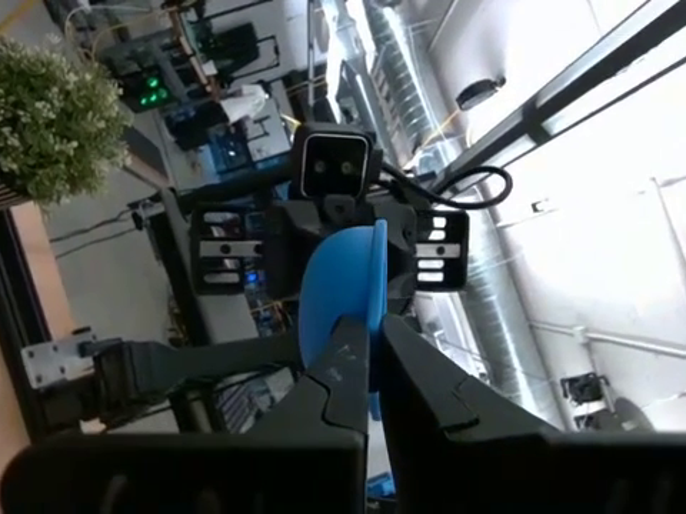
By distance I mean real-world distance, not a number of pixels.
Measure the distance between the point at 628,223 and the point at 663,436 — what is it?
10.645 ft

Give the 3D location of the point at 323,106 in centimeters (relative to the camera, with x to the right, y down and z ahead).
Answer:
(-20.9, -157.8, 485.1)

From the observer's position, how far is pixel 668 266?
2631mm

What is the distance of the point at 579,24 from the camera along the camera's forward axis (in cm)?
269.0

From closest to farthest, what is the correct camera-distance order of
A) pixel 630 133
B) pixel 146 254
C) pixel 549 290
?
1. pixel 630 133
2. pixel 146 254
3. pixel 549 290

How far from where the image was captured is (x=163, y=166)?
462.6 cm

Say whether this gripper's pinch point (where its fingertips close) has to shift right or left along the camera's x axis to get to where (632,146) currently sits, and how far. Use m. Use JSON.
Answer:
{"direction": "right", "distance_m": 1.571}

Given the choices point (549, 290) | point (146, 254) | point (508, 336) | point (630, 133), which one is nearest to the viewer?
point (630, 133)

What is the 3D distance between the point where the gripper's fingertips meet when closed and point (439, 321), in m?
4.929

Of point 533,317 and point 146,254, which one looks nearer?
point 146,254

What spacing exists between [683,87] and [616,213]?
0.863m

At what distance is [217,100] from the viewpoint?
4546 millimetres

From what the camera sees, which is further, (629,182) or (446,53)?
(446,53)

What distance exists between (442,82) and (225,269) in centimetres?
457.4

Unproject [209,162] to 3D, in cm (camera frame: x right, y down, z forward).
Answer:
(-136.6, -96.7, 465.9)

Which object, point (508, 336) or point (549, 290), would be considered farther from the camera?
point (508, 336)

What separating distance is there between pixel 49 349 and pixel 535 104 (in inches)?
79.64

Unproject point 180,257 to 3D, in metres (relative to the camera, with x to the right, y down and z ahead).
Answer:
(-0.349, 0.002, 0.978)

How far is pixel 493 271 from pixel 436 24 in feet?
7.470

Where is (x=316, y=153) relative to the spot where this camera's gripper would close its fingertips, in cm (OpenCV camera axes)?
(-2.3, -8.7, 19.0)

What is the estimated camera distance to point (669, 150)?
7.773 ft

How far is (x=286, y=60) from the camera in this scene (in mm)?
4667

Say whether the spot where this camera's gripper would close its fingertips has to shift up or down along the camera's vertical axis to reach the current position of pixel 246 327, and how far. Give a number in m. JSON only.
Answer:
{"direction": "down", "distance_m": 0.155}

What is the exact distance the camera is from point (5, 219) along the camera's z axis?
58.1 cm

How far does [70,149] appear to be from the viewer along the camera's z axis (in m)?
0.436

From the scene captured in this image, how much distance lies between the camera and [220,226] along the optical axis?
0.940 ft

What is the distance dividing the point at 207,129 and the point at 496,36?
2763 mm
